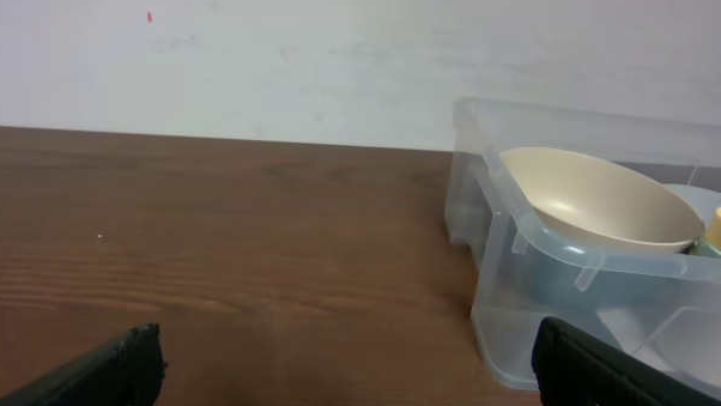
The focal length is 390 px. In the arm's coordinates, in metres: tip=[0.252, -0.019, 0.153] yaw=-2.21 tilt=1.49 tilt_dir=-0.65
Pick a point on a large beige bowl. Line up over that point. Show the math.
Large beige bowl: at (597, 201)
Spot straight below the gripper: below the image
Error right in the image ≈ 0.277 m
Error up in the image ≈ 0.278 m
Image right, in the arm's axes = (cos(yaw), sin(yaw)) = (cos(-2.21), sin(-2.21)) = (-0.597, -0.803)
Image up, in the arm's axes = (-sin(yaw), cos(yaw)) = (0.803, -0.597)
Move = error right × image right + error up × image up = 0.277 × (-0.597, -0.803) + 0.278 × (0.803, -0.597) = (0.058, -0.388) m
Target = tip + move = (0.252, -0.019) + (0.058, -0.388) = (0.310, -0.407) m
Distance to move = √(0.058² + (-0.388)²) = 0.392 m
Lined up to begin with (within 0.02 m)? 0.392 ≥ 0.02, so no
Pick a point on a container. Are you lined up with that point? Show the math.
Container: at (640, 297)
Spot straight below the gripper: below the image
Error right in the image ≈ 0.177 m
Error up in the image ≈ 0.094 m
Image right, in the arm's axes = (cos(yaw), sin(yaw)) = (cos(-2.21), sin(-2.21)) = (-0.597, -0.803)
Image up, in the arm's axes = (-sin(yaw), cos(yaw)) = (0.803, -0.597)
Move = error right × image right + error up × image up = 0.177 × (-0.597, -0.803) + 0.094 × (0.803, -0.597) = (-0.030, -0.198) m
Target = tip + move = (0.252, -0.019) + (-0.030, -0.198) = (0.222, -0.217) m
Distance to move = √((-0.030)² + (-0.198)²) = 0.200 m
Lined up (within 0.02 m)? 0.200 ≥ 0.02, so no
